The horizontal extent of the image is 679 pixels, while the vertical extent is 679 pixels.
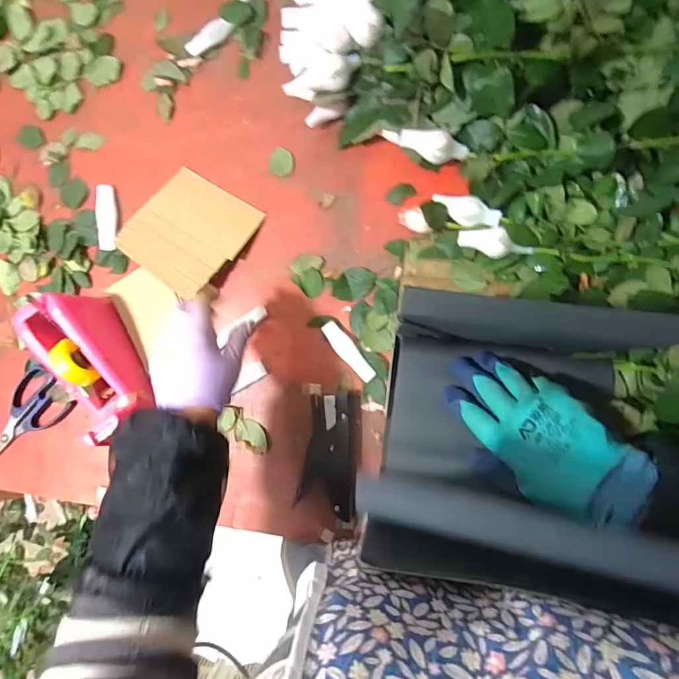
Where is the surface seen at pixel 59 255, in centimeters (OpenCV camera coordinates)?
(-38.6, -11.6, 59.3)

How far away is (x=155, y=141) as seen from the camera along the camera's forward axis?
59.4 cm

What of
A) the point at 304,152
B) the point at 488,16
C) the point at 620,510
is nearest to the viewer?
the point at 620,510

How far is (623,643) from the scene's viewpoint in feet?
0.709

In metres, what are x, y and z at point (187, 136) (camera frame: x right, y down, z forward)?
(-0.208, -0.278, 0.591)

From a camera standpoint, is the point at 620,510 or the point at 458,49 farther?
the point at 458,49

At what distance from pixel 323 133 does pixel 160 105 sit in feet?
0.770

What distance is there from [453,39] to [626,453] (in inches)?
17.31

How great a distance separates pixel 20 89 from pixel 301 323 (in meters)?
0.538

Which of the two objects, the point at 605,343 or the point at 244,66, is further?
the point at 244,66

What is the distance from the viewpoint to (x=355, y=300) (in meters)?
0.544

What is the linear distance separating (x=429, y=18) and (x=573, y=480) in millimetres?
473

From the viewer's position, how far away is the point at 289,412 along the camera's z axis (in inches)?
21.60

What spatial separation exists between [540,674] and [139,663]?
0.260 m

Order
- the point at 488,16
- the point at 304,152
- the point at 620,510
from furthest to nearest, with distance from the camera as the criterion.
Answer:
the point at 304,152
the point at 488,16
the point at 620,510

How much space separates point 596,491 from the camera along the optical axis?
0.323 m

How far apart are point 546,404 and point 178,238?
457 millimetres

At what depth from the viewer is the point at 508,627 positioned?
242 mm

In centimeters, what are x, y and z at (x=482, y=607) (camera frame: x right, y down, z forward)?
(8.8, 16.6, 26.6)

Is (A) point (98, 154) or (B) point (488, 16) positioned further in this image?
(A) point (98, 154)

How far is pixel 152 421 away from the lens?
1.167ft

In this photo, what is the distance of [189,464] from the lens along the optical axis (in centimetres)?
34.4

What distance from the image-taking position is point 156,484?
1.097 feet
